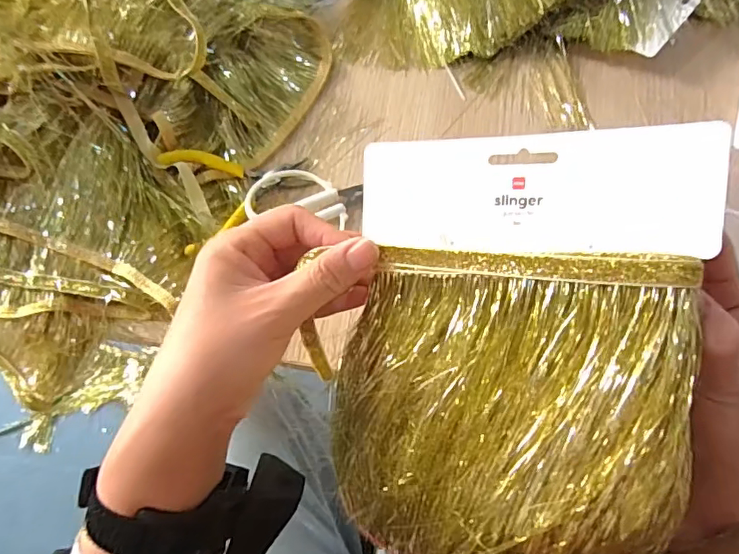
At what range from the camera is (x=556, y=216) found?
0.239 metres

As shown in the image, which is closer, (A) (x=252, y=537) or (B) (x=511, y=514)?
(B) (x=511, y=514)

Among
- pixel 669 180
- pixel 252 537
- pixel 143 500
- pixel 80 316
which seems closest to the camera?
pixel 669 180

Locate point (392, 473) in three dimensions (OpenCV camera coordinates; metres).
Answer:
(0.012, 0.102, 0.267)

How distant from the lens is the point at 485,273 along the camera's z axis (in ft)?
0.764

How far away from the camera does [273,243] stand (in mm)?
276

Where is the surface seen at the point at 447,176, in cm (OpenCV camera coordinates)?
(4.0, -5.1, 26.4)

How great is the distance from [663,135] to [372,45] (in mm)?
328

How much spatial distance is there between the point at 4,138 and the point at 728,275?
449 mm

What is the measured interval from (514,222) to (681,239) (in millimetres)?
71

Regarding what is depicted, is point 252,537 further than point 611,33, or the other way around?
point 611,33

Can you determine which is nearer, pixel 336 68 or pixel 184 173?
pixel 184 173

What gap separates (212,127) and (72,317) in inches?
7.10

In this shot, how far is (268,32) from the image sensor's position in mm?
469

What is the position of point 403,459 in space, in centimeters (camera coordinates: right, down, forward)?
(1.8, 9.3, 26.2)

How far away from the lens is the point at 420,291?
9.98 inches

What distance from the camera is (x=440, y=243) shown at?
0.870 feet

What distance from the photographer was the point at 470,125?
45.4cm

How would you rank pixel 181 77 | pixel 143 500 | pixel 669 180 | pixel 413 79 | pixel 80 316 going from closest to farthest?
pixel 669 180
pixel 143 500
pixel 80 316
pixel 181 77
pixel 413 79

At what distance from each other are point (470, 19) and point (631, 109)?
0.164 meters

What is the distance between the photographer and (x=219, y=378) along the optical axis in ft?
0.799

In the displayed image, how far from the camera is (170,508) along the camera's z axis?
255 millimetres

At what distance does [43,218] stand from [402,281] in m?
0.284
